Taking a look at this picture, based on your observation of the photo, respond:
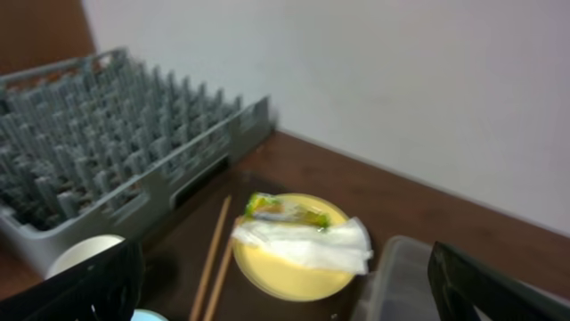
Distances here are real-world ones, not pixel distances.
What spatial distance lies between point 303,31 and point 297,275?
17.09 inches

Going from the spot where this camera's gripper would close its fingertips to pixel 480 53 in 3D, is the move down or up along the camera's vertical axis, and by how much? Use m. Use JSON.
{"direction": "up", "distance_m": 0.194}

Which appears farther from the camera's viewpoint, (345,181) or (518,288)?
(345,181)

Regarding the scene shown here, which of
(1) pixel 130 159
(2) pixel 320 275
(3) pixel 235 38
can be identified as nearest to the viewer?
(2) pixel 320 275

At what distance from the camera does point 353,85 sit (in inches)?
21.88

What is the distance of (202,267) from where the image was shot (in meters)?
0.402

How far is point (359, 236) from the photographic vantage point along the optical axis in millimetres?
422

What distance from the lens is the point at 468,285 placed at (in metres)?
0.074

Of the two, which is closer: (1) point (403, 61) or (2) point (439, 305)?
(2) point (439, 305)

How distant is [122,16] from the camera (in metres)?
0.779

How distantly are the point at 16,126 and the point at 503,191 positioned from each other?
0.977 metres

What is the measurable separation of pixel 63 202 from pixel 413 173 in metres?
0.616

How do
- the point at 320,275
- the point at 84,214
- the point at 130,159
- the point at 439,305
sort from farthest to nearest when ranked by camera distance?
the point at 130,159
the point at 320,275
the point at 84,214
the point at 439,305

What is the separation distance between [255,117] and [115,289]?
54.0 cm

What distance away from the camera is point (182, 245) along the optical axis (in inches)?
16.87

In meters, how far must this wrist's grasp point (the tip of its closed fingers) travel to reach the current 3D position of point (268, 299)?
0.317

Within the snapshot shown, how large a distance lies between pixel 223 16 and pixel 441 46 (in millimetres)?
435

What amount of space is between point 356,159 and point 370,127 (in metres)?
0.085

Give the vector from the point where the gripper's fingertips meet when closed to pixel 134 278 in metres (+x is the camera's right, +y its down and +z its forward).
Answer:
(-0.046, 0.003, -0.004)

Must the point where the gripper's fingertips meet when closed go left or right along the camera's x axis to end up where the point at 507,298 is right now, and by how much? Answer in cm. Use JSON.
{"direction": "right", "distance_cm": 5.0}

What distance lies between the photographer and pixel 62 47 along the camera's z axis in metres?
0.833

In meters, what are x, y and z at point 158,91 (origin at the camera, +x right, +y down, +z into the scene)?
(-0.322, -0.176, 0.750)

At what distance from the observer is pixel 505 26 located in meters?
0.405

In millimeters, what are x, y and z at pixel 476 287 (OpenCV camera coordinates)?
(49, 32, 72)

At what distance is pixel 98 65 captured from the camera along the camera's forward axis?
0.755 meters

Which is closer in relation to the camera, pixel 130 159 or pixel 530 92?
pixel 530 92

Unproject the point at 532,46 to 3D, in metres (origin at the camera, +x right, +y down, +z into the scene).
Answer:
(0.350, -0.157, 0.402)
